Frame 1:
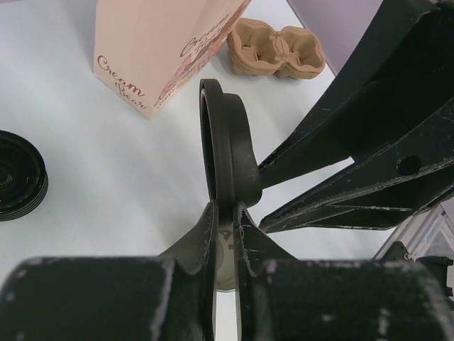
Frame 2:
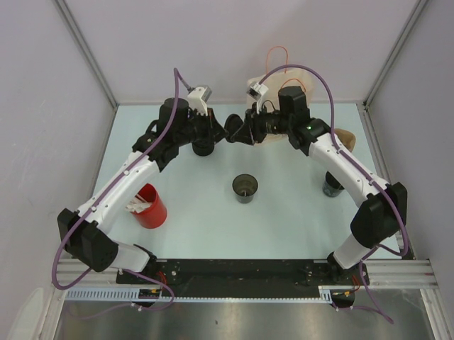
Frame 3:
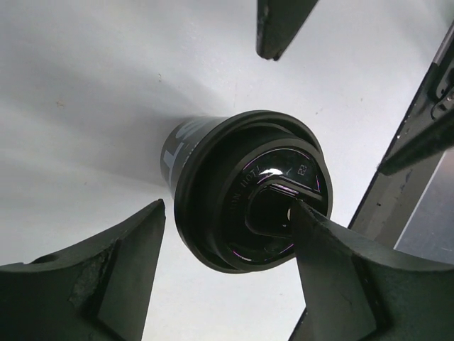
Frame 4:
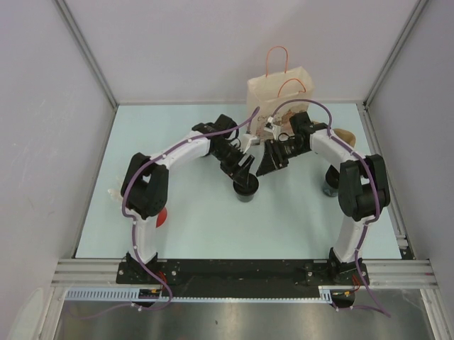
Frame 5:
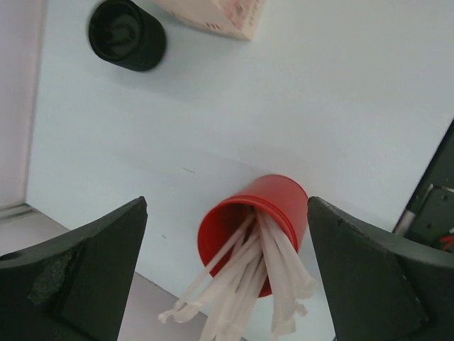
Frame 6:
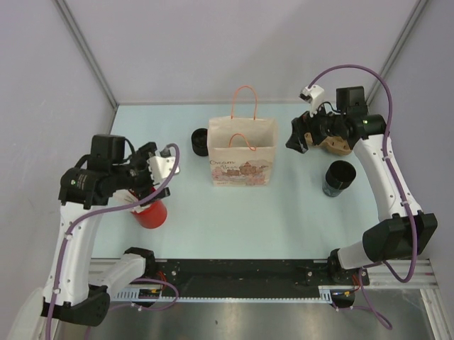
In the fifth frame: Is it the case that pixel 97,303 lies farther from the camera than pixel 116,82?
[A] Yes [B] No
[B]
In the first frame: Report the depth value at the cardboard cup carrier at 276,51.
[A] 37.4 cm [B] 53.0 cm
[B]
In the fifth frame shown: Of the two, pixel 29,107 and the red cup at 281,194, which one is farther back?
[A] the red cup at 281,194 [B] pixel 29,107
[B]
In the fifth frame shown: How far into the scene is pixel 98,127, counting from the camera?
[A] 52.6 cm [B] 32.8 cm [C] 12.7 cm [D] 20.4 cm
[A]
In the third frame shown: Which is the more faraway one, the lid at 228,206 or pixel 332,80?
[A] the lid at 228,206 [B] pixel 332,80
[B]
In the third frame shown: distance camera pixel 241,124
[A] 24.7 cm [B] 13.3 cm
[B]
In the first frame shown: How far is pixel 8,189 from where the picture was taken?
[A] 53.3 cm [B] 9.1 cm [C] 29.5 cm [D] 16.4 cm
[C]
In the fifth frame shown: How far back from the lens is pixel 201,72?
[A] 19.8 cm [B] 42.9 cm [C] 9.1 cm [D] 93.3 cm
[B]
